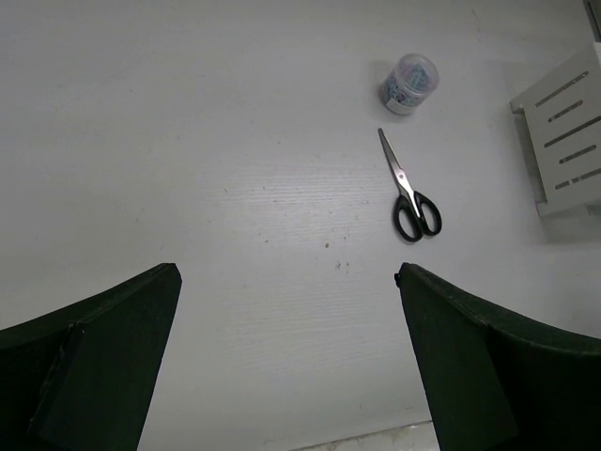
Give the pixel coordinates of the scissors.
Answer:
(404, 183)

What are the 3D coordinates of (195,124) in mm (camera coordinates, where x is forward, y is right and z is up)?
(422, -124, 122)

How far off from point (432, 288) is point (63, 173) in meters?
0.39

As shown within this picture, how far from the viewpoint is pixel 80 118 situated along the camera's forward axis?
15.33 inches

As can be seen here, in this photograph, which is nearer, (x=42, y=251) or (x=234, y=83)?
(x=42, y=251)

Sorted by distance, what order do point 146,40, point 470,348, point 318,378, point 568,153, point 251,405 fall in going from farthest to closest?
point 568,153 → point 146,40 → point 318,378 → point 251,405 → point 470,348

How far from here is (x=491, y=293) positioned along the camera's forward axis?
0.47 metres

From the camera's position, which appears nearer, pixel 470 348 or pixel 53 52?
pixel 470 348

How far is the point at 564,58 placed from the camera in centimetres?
62.4

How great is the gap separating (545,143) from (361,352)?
39.1cm

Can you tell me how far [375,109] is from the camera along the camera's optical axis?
49.3 centimetres

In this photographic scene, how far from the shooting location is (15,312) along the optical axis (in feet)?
1.09

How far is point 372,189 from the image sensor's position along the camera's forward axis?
46.2cm

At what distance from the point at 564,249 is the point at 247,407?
1.578 feet

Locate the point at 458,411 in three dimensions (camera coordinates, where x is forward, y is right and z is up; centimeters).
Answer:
(9.6, 4.1, -4.7)

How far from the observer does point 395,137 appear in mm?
490

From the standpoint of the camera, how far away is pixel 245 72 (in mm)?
456

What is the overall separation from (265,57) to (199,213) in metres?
0.22
